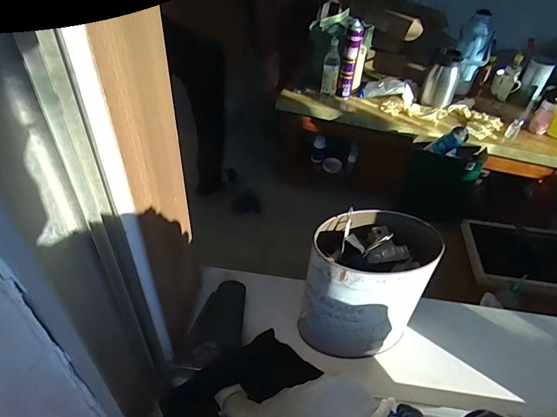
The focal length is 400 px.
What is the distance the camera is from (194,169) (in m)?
1.815

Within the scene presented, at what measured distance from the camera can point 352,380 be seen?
12.55 inches

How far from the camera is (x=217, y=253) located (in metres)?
1.769

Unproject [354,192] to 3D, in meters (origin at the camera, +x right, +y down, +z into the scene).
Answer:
(0.365, -0.079, 1.895)

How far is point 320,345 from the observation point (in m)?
0.411

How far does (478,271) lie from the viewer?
0.822 meters

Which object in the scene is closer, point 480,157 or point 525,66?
point 480,157

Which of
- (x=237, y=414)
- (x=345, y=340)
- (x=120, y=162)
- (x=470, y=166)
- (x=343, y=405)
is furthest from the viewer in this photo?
(x=470, y=166)

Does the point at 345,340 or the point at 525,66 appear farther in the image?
the point at 525,66

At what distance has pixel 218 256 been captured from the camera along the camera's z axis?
1.772 m

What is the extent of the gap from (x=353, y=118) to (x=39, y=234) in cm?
153.6

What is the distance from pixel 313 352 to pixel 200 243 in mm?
1373

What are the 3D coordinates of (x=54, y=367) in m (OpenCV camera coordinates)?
(-0.128, 0.091, 0.226)

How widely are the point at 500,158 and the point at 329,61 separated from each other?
2.649 feet

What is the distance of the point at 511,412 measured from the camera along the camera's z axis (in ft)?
1.245

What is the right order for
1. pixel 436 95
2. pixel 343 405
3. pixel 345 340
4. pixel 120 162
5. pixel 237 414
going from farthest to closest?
pixel 436 95, pixel 345 340, pixel 237 414, pixel 343 405, pixel 120 162

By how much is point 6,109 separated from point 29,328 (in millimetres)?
109

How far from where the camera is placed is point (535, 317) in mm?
465

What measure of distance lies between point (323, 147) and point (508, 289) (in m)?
1.218

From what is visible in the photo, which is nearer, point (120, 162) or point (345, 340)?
point (120, 162)

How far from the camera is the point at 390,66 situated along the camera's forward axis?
1.845m

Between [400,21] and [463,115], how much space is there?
48.9 centimetres

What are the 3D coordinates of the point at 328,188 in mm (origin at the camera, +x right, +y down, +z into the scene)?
(246, -101, 1950)
